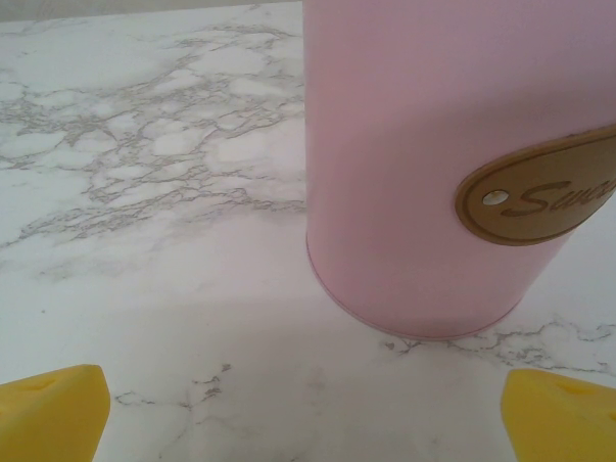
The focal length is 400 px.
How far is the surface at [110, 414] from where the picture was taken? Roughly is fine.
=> The camera is 15 cm from the surface at [110, 414].
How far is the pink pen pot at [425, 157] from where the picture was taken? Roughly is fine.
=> The camera is 10 cm from the pink pen pot at [425, 157].
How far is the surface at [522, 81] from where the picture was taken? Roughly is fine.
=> The camera is 8 cm from the surface at [522, 81].
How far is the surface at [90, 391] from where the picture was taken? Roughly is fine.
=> The camera is 9 cm from the surface at [90, 391].
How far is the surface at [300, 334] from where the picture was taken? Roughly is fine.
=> The camera is 17 cm from the surface at [300, 334].
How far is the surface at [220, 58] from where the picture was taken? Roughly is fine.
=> The camera is 31 cm from the surface at [220, 58].
